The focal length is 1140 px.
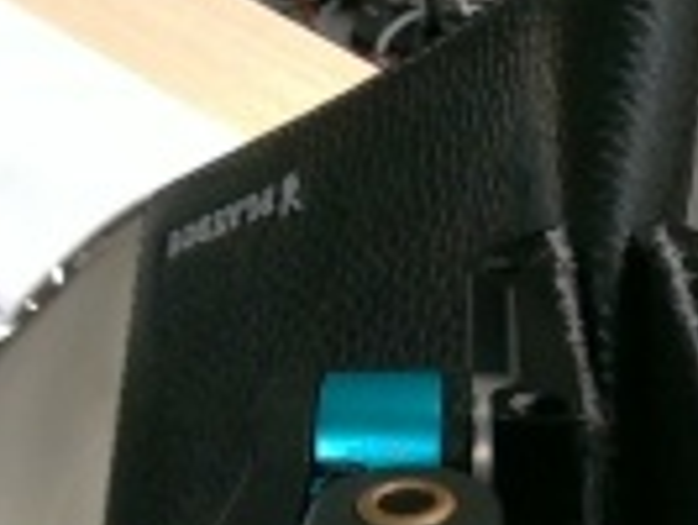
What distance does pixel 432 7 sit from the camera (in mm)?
1457

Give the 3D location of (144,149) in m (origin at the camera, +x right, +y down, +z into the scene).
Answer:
(-0.059, -0.032, 0.356)

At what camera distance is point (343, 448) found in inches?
3.46

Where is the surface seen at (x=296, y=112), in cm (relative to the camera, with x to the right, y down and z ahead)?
(-1.5, -4.8, 38.6)

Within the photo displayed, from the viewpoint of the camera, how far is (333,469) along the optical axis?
8.7 centimetres

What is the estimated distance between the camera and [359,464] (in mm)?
87

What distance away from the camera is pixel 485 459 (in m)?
0.086

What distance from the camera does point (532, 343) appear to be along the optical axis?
0.098 m

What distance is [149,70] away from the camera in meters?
0.394

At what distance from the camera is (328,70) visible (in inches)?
15.99

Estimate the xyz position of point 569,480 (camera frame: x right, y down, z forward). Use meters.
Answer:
(0.017, 0.017, 0.085)

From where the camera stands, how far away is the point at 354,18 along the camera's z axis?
4.814ft
